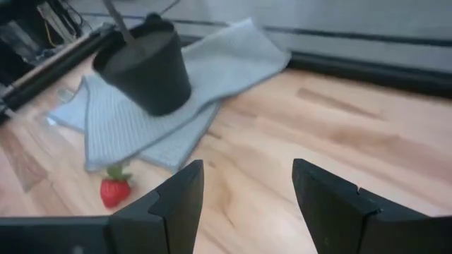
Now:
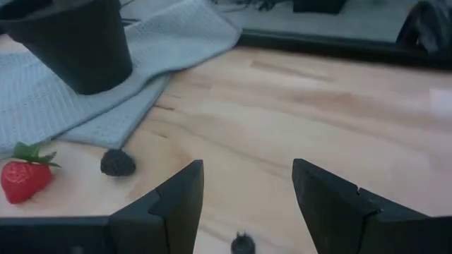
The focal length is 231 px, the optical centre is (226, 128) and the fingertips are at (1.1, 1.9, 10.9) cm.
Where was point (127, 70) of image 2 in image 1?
[186, 94]
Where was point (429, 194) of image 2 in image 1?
out of view
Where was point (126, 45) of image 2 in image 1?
[185, 70]
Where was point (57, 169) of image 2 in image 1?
[133, 184]
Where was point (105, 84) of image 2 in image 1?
[169, 106]
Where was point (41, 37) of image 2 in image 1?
[123, 81]
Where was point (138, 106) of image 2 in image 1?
[193, 132]
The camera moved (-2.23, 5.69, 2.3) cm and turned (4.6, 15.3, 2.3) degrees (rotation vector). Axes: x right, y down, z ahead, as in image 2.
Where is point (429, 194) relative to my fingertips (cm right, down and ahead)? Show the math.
Match in image 1: out of view, so can't triangulate
Depth by eye: about 15.6 cm
Right of the camera: about 13.9 cm
Down from the camera: about 4.5 cm
Offset = (right, down, depth) - fingertips = (13.9, 4.5, 15.6) - (1.1, 1.9, 10.9) = (12.8, 2.6, 4.7) cm
Between the fingers? no
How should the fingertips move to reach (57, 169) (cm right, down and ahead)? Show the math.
Match in image 1: (133, 184)
Lens distortion: small
With the camera's turn undone = (133, 184) rotated by (-4.6, -15.3, -2.3) degrees = (50, 221)
Disparity in y = 221 - 169 = 52 px
Pixels from centre = 221 - 128 = 93 px
Depth = (focal length * move down - pixels from centre * move ahead) / disparity = (231 * 5.69 - 93 * 2.3) / 52 = (1314.39 - 213.9) / 52 = 1100.49 / 52 = 21.2 cm
Right of the camera: about -15.8 cm
Down from the camera: about 3.8 cm
Offset = (right, down, depth) - fingertips = (-15.8, 3.8, 21.2) - (1.1, 1.9, 10.9) = (-16.9, 1.9, 10.3) cm
Between the fingers? no
